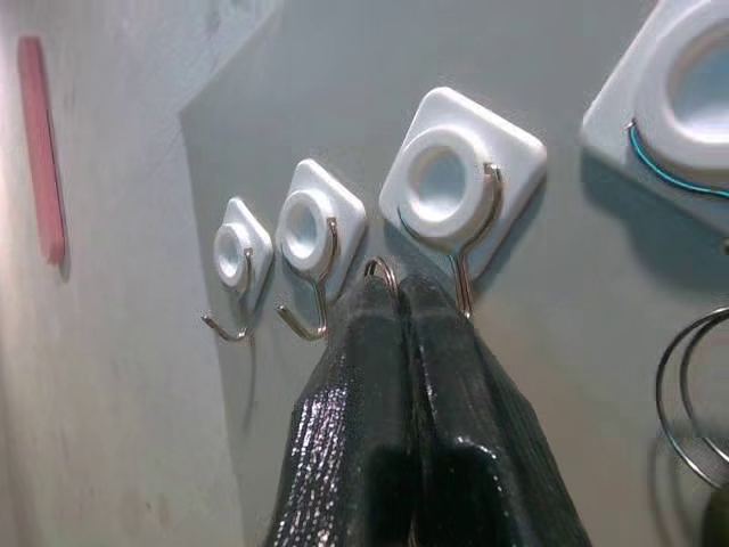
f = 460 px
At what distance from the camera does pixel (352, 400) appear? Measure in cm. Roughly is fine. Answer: 6 centimeters
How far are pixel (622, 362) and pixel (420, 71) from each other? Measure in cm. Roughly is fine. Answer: 9 centimeters
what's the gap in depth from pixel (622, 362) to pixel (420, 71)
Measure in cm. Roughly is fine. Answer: 4 centimeters
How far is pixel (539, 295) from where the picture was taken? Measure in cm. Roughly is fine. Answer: 11 centimeters
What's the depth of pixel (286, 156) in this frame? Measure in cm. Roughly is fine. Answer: 18 centimeters
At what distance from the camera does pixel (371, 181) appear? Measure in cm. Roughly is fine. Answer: 15 centimeters
